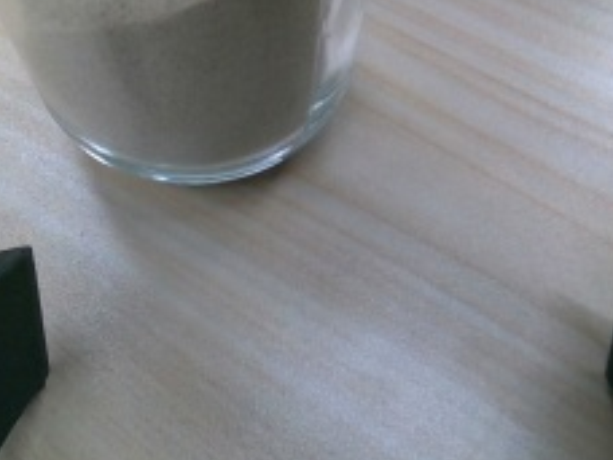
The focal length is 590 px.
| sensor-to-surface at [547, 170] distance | 11.7cm |
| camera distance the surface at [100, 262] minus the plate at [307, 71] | Plate not found |
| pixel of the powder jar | [189, 57] |
